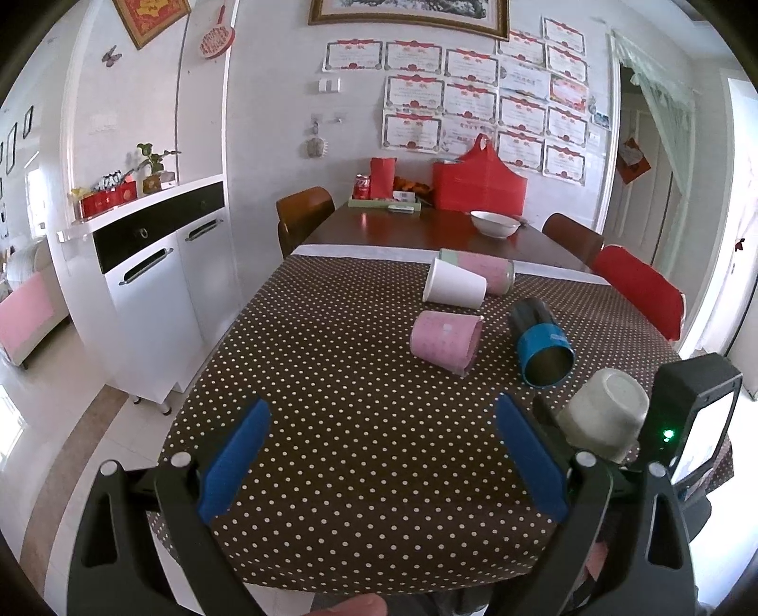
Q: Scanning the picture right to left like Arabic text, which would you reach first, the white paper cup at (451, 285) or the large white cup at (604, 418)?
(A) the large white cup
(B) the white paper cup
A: (A)
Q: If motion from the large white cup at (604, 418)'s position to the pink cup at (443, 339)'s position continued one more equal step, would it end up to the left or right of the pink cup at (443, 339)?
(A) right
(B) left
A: (B)
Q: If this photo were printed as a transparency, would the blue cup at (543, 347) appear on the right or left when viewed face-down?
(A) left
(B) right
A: (A)
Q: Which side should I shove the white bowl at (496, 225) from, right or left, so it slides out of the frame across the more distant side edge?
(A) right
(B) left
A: (A)
